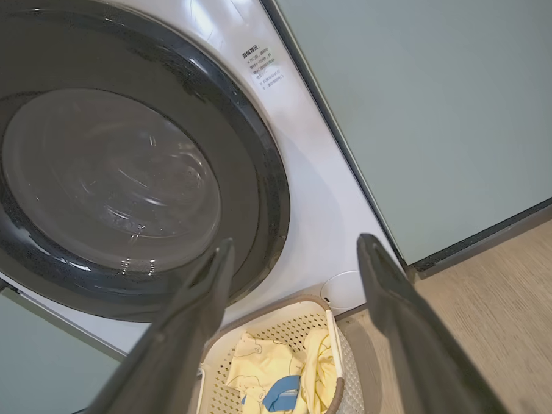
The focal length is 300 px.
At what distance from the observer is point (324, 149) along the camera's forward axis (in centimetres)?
40.2

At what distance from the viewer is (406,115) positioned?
1.256 ft

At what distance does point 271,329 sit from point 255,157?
37.7 cm

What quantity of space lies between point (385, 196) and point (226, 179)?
9.52 inches

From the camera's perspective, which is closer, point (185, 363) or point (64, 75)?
point (185, 363)

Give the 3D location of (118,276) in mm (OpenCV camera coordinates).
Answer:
(-260, 115, 504)

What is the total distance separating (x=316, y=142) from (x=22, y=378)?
32.74 inches

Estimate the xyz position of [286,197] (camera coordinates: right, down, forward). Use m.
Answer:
(0.013, -0.011, 0.387)

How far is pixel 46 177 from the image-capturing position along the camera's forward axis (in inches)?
17.05

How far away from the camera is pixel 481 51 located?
1.126ft

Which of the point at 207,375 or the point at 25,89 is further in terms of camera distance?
the point at 207,375

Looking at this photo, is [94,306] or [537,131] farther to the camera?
[94,306]

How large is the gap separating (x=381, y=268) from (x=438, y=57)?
37.1cm

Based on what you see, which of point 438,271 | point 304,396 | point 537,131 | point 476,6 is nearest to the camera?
point 476,6

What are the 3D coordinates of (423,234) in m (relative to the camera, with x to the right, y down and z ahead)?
(0.257, 0.048, 0.503)

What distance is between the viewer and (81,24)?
0.972 ft

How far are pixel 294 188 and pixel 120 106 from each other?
0.244 metres

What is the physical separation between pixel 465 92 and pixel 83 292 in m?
0.647

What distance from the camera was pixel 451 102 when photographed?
1.232 feet

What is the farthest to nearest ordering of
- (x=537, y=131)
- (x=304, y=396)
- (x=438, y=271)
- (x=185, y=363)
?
(x=438, y=271)
(x=304, y=396)
(x=537, y=131)
(x=185, y=363)

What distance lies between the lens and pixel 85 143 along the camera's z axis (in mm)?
403

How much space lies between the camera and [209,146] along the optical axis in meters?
0.372

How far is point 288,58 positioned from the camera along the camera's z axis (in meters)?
0.337
